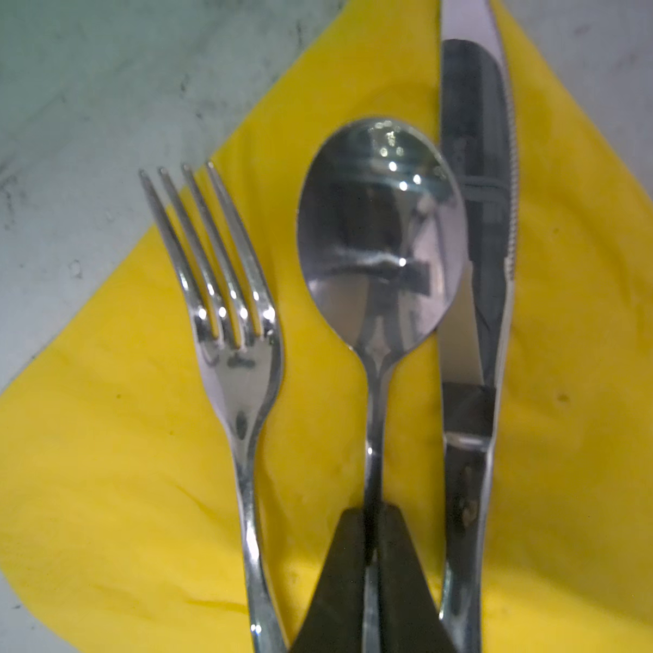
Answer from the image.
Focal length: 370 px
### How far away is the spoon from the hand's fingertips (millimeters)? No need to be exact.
roughly 70 mm

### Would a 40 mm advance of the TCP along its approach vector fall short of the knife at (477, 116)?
no

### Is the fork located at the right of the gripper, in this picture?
no

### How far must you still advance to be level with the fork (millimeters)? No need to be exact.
roughly 18 mm

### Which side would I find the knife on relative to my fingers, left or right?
right

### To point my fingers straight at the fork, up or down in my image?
up

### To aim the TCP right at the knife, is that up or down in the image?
up

